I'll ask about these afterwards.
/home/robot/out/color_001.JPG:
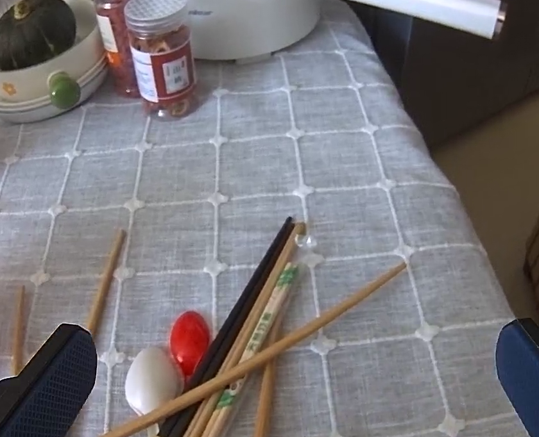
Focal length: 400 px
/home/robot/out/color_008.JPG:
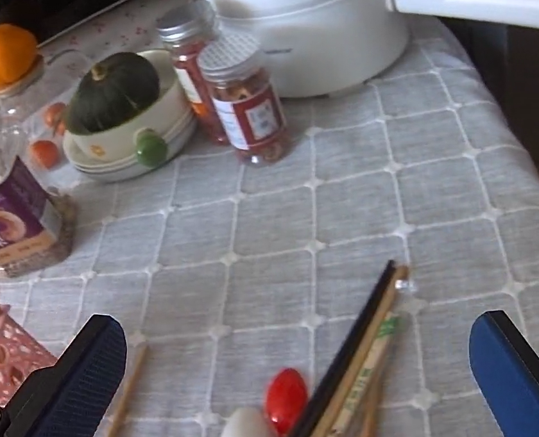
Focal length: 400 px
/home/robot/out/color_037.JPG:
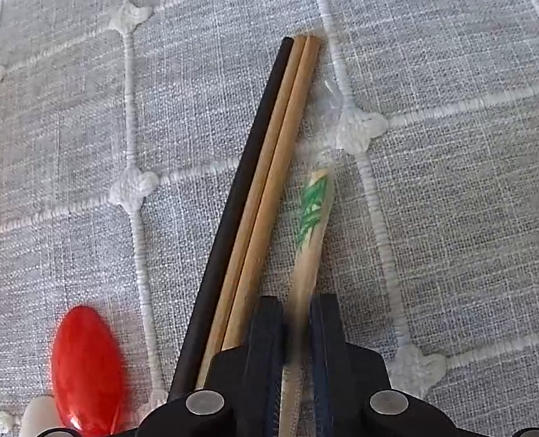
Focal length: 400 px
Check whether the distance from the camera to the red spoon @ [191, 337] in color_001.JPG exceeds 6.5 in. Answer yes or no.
Yes
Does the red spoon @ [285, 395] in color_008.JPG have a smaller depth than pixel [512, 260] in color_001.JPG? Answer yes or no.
Yes
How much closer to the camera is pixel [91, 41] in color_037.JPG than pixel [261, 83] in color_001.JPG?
13.1 in
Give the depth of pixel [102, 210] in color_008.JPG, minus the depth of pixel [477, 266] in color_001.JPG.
6.0 in
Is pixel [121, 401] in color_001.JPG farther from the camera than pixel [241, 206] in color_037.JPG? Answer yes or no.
Yes
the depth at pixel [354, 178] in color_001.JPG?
16.1 in
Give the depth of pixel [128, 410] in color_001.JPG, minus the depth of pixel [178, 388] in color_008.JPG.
-1.8 in
